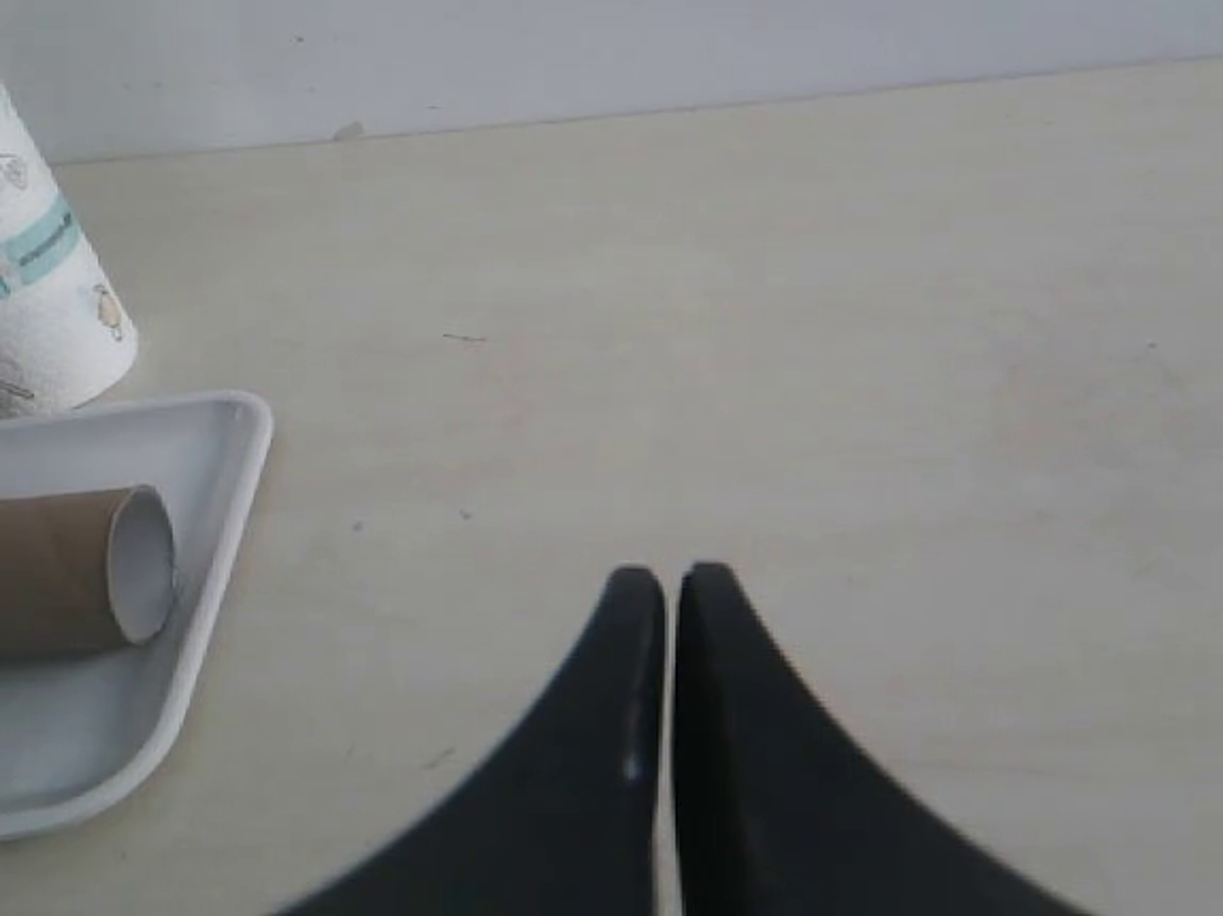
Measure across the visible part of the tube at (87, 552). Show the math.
Physical size: about 5.1 cm
Edges: (87, 493), (87, 657)
Size in pixels = 657 - 493 = 164 px
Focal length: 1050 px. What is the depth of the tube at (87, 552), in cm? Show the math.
Depth = focal length * physical size / size in pixels = 1050 * 5.1 / 164 = 32.7 cm
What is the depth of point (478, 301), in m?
0.496
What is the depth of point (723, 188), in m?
0.566
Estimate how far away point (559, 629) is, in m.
0.332
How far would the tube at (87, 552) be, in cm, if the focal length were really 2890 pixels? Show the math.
Depth = focal length * physical size / size in pixels = 2890 * 5.1 / 164 = 89.9 cm
